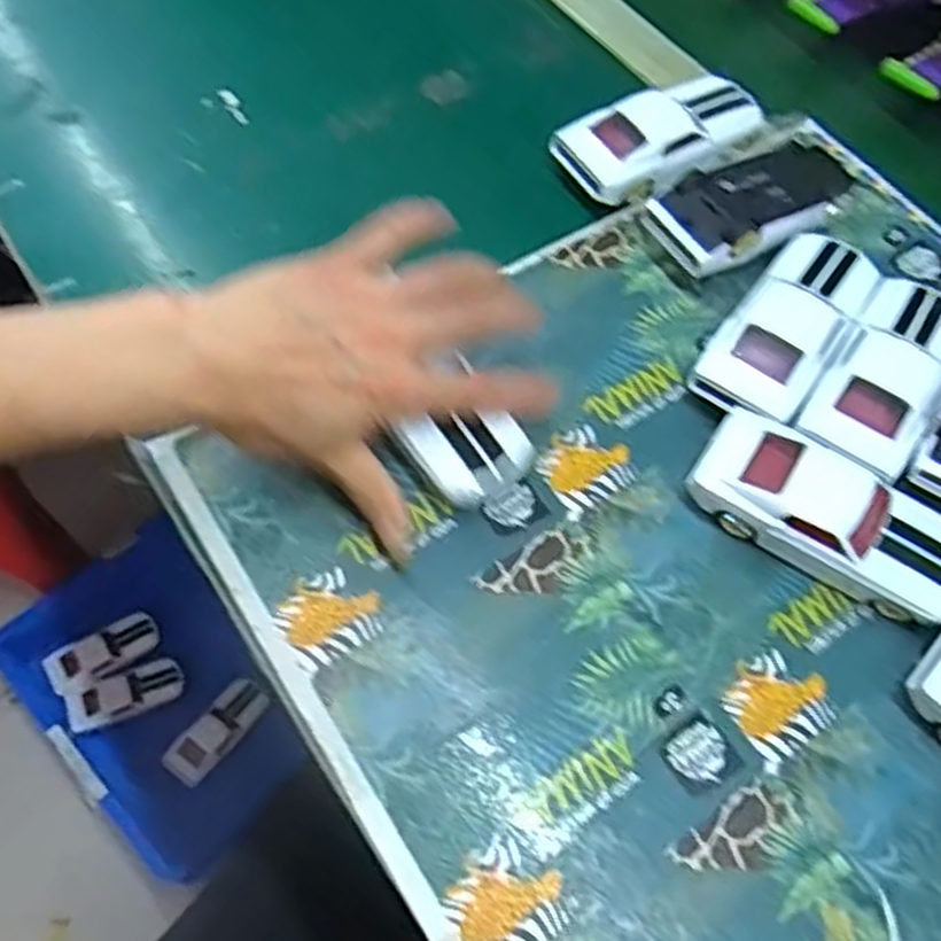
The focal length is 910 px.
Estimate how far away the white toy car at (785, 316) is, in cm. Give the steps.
Opposite edges: (844, 242), (725, 409)
Actual span: about 10.8 cm
Span in the image = sqrt((844 - 725)^2 + (409 - 242)^2) = 205 px
Distance = focal length * actual span / span in the image = 910 * 10.8 / 205 = 47.9 cm
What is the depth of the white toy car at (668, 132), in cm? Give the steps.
Opposite edges: (569, 176), (745, 89)
Actual span: about 11.7 cm
Span in the image = sqrt((745 - 569)^2 + (176 - 89)^2) = 196 px
Distance = focal length * actual span / span in the image = 910 * 11.7 / 196 = 54.3 cm
